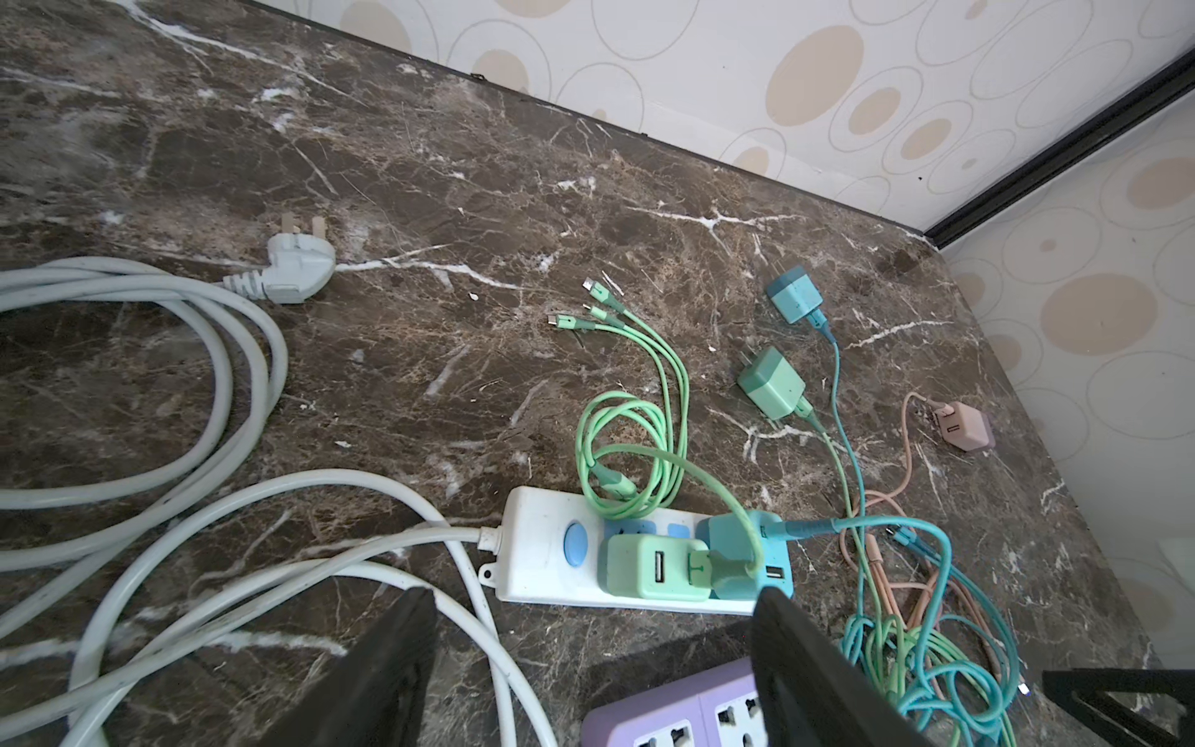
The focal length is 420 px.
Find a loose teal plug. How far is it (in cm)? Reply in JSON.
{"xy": [795, 294], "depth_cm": 41.4}
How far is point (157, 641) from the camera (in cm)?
16.2
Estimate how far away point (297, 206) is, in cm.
26.8
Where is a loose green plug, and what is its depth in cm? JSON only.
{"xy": [772, 381], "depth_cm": 34.6}
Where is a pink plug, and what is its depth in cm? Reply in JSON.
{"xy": [963, 427], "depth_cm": 44.7}
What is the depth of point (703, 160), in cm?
49.9
